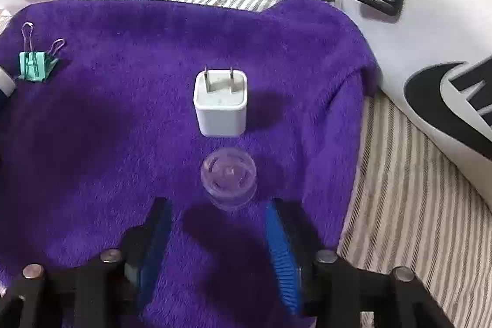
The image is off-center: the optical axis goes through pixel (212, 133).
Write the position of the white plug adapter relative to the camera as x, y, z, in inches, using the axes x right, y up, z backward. (0.0, 0.9, -5.4)
